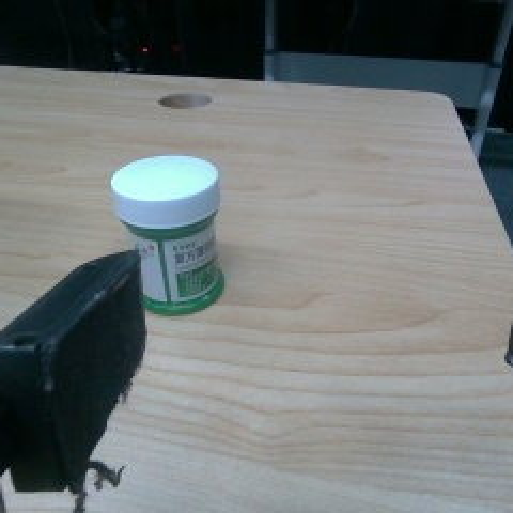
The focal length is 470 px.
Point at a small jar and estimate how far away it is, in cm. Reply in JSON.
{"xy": [167, 184], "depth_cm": 17.2}
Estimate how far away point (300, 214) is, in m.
0.263
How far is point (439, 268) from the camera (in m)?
0.223
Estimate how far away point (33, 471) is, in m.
0.065
